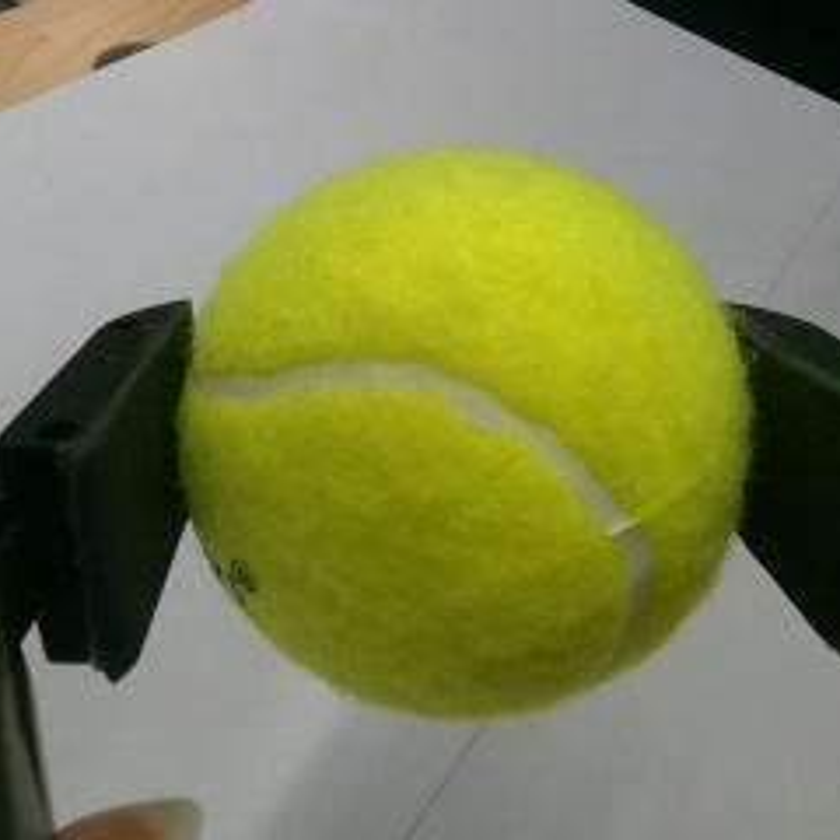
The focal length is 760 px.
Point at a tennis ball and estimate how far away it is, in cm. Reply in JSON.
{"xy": [467, 393], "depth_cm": 7.5}
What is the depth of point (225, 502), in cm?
8.8
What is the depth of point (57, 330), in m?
0.259
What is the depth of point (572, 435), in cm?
7.6
